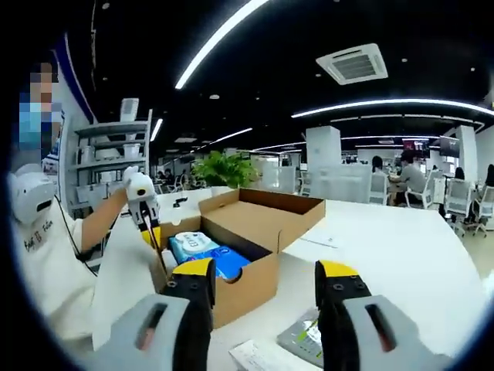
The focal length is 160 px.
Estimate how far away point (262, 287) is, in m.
0.210
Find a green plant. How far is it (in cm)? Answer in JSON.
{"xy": [220, 169], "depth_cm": 88.4}
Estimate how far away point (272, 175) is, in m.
2.219
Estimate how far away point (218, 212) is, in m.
0.456
